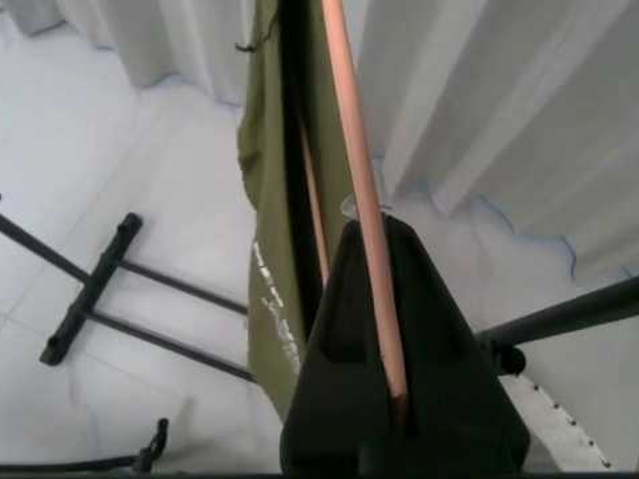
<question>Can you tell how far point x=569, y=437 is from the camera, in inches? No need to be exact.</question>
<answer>27 inches.</answer>
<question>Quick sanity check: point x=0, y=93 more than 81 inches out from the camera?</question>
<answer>No.</answer>
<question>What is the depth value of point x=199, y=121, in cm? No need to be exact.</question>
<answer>130 centimeters.</answer>
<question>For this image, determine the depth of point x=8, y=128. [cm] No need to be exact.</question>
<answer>124 centimeters.</answer>
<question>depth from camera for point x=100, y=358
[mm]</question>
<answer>1049 millimeters.</answer>
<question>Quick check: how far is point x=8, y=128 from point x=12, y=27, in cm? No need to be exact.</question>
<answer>37 centimeters.</answer>
